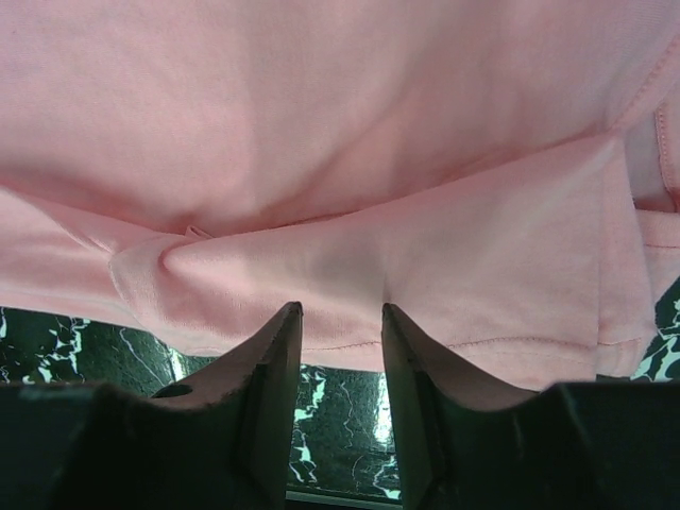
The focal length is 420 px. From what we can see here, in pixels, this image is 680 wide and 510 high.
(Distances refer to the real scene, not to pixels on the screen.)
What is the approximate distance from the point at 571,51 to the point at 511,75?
0.019 m

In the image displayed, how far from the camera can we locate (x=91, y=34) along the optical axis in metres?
0.146

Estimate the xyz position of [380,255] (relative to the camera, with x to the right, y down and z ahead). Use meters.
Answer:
(0.013, -0.001, 0.152)

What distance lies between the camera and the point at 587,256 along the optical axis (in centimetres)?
14.3

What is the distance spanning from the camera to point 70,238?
17.1 centimetres

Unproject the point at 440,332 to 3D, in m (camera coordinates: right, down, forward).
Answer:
(0.037, 0.028, 0.162)

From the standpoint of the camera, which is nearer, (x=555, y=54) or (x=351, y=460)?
(x=555, y=54)

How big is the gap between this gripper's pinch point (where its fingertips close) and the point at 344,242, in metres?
0.026

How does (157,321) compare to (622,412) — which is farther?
(157,321)

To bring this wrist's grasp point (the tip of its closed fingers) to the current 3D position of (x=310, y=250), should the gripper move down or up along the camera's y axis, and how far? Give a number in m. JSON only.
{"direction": "up", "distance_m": 0.023}

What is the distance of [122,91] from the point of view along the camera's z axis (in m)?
0.155

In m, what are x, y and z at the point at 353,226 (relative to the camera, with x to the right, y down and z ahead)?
(0.003, -0.012, 0.152)

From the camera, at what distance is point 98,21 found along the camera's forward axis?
0.471 ft

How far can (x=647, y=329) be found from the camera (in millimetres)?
151

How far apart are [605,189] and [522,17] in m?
0.060

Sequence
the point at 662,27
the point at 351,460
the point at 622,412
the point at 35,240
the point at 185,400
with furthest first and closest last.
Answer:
the point at 351,460, the point at 35,240, the point at 662,27, the point at 185,400, the point at 622,412

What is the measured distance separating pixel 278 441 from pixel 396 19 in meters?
0.126

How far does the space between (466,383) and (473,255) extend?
0.077 metres

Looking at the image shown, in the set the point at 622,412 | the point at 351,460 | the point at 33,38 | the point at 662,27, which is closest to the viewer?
the point at 622,412

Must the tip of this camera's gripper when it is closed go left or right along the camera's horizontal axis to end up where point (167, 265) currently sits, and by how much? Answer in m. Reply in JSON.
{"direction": "left", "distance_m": 0.068}

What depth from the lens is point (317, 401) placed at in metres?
0.241

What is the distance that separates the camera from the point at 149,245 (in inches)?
6.37

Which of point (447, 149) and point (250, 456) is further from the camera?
point (447, 149)

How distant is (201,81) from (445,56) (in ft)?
0.283

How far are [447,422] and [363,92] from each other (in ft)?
0.381

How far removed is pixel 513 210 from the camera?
0.138 m

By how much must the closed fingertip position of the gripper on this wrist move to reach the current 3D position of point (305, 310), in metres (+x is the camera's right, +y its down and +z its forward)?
(-0.014, 0.001, 0.018)
